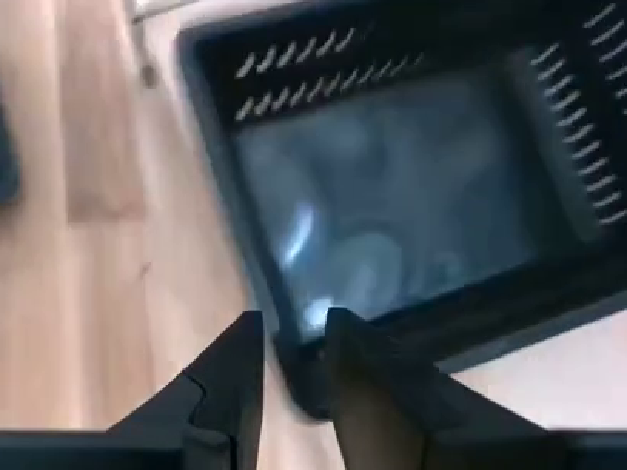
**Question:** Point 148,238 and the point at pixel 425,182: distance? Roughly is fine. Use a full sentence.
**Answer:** From point 148,238 to the point at pixel 425,182 it is 13 centimetres.

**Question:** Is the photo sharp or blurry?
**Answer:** Blurry

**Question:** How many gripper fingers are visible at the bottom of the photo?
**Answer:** Two

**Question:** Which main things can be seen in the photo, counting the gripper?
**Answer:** A dark slotted basket, a wooden surface and black gripper fingers

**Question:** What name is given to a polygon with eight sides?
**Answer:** A polygon with eight sides is called an octagon.

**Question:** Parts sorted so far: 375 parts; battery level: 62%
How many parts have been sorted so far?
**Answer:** 375 parts

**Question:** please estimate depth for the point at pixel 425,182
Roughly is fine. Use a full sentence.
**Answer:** The z-distance from the camera to the point at pixel 425,182 is 23 centimetres.

